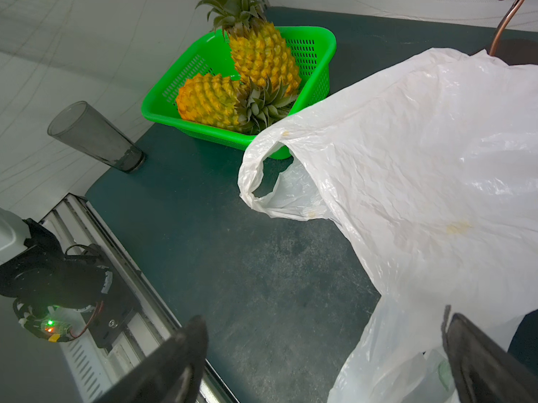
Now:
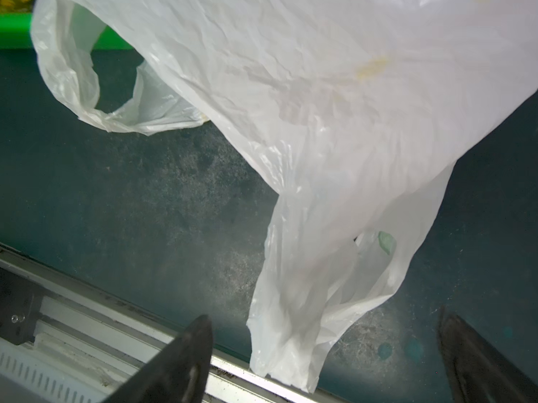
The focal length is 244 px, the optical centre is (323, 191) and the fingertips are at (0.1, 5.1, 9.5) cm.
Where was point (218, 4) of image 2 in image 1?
[364, 165]
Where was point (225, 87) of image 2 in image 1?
[359, 213]
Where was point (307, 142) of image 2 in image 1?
[410, 265]
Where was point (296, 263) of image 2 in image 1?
[387, 353]
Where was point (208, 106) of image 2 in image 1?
[349, 223]
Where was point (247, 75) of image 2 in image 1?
[373, 209]
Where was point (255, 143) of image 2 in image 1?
[375, 255]
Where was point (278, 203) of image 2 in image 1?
[381, 301]
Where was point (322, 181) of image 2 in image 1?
[417, 296]
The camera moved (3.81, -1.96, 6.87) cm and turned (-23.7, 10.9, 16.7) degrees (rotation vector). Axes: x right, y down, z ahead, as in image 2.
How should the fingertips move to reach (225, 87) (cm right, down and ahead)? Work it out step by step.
Same point in image 1: (359, 213)
Lens distortion: small
Without the rotation = (359, 213) rotated by (23.7, -10.9, -16.7) degrees = (303, 106)
Disparity in x = 303 − 225 = 78 px
Pixels from centre = 303 − 323 = -20 px
Depth = (focal length × move right − pixels from centre × move ahead) / disparity = (244 × 3.81 − (-20) × 6.87) / 78 = (929.64 − (-137.4)) / 78 = 1067.04 / 78 = 13.7 cm
Right of the camera ≈ -5.6 cm
Down from the camera ≈ -5.5 cm
From the fingertips = (right, down, depth) − fingertips = (-5.6, -5.5, 13.7) − (0.1, 5.1, 9.5) = (-5.7, -10.6, 4.2) cm
Would closing now pinch that exact spot? no
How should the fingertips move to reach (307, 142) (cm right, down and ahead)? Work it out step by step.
Same point in image 1: (410, 265)
Lens distortion: small
Without the rotation = (410, 265) rotated by (23.7, -10.9, -16.7) degrees = (361, 142)
Disparity in x = 361 − 307 = 54 px
Pixels from centre = 361 − 323 = 38 px
Depth = (focal length × move right − pixels from centre × move ahead) / disparity = (244 × 3.81 − 38 × 6.87) / 54 = (929.64 − 261.06) / 54 = 668.58 / 54 = 12.4 cm
Right of the camera ≈ -0.9 cm
Down from the camera ≈ -2.3 cm
From the fingertips = (right, down, depth) − fingertips = (-0.9, -2.3, 12.4) − (0.1, 5.1, 9.5) = (-1.0, -7.4, 2.9) cm
Would closing now pinch that exact spot? no
